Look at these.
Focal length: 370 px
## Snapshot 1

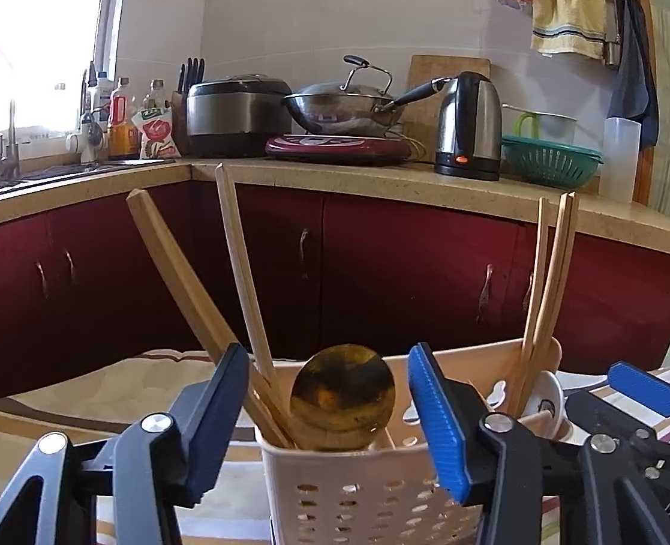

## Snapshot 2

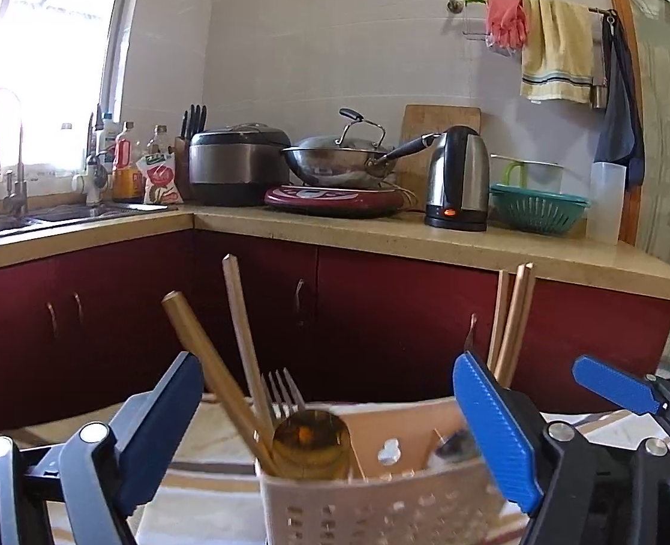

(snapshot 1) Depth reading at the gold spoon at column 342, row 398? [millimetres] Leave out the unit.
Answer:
126
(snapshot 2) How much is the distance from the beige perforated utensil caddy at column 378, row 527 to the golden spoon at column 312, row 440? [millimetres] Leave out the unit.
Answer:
87
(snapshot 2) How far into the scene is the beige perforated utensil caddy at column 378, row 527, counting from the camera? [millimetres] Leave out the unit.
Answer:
184
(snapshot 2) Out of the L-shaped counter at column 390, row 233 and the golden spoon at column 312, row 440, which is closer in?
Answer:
golden spoon
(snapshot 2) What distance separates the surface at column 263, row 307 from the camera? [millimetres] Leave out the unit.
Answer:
835
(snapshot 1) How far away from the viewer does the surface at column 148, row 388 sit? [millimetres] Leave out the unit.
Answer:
368
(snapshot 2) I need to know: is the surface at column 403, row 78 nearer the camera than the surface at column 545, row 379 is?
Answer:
No.
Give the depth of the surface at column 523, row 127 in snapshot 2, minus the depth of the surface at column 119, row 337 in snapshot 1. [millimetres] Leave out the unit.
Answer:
299
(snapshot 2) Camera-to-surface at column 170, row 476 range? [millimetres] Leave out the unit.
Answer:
306
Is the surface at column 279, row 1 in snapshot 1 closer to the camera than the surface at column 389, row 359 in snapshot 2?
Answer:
No.
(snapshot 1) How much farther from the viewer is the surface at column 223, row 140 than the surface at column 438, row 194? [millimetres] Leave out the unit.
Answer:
318
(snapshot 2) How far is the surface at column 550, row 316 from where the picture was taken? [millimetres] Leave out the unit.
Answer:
576
